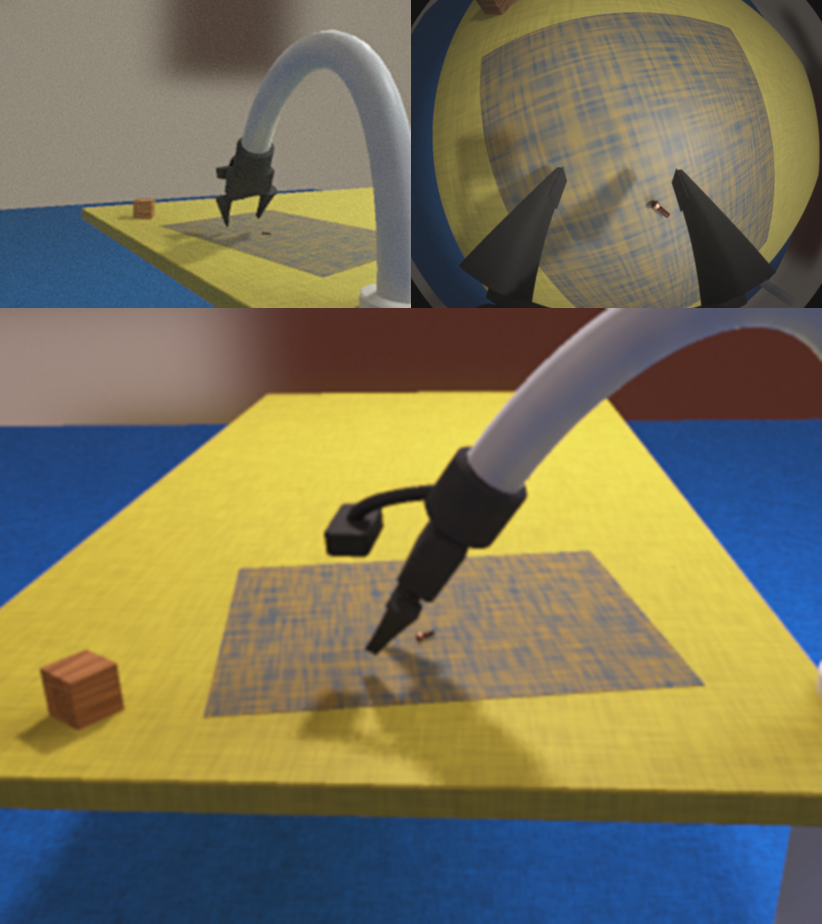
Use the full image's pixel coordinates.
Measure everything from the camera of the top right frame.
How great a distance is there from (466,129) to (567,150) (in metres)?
0.112

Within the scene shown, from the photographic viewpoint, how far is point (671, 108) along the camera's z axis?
0.120 meters

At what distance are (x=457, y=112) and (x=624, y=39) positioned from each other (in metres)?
0.187

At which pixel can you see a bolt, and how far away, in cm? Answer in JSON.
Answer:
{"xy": [657, 206], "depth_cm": 11.2}

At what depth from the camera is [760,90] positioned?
148mm

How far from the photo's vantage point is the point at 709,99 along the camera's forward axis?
0.127 metres

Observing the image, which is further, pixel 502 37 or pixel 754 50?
pixel 754 50

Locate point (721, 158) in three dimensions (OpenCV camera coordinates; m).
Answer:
(0.110, 0.005, 0.131)

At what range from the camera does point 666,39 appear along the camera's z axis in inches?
4.69

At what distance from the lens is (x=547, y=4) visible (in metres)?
0.099

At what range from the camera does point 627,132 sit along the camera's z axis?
0.378 feet

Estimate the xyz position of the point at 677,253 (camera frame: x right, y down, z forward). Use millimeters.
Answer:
(64, 106, 126)

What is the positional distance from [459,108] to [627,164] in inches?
7.17

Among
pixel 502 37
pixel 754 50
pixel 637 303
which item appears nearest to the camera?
pixel 502 37

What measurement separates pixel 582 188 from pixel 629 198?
0.125 ft

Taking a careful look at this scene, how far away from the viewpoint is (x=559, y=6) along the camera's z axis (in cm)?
10.1

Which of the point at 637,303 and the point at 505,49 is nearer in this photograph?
the point at 505,49

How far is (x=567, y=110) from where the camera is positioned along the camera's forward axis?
10.8 centimetres
